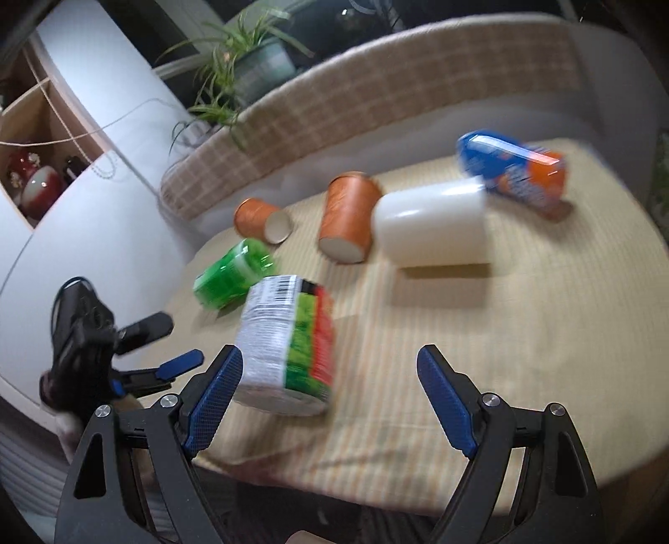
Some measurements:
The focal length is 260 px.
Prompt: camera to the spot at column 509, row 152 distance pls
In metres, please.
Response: Around 0.182 m

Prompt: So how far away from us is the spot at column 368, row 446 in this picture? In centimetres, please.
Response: Around 15.9 cm

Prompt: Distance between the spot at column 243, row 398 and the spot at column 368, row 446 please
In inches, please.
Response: Around 3.9 in

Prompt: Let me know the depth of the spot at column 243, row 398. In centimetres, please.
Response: Around 16.5 cm

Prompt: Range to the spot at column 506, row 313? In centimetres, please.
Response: Around 16.5 cm

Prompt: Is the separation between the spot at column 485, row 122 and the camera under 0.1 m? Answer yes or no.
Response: No

